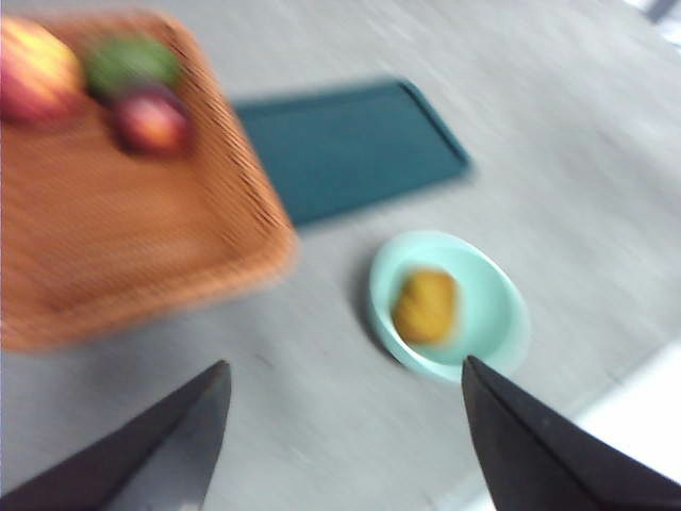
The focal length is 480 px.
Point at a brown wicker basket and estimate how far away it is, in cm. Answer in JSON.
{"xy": [117, 238], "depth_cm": 36.6}
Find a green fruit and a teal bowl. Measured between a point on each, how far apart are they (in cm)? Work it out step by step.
Green fruit: at (126, 61), depth ≈ 39.3 cm
Teal bowl: at (493, 332), depth ≈ 39.2 cm
Difference across the image ≈ 36.9 cm
Depth difference = 39.3 - 39.2 = 0.1 cm
Straight-line distance = sqrt(difference across the image^2 + depth difference^2) = sqrt(36.9^2 + 0.1^2) = 36.9 cm
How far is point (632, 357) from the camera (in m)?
0.466
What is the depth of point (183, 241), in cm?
38.1
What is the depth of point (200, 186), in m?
0.407
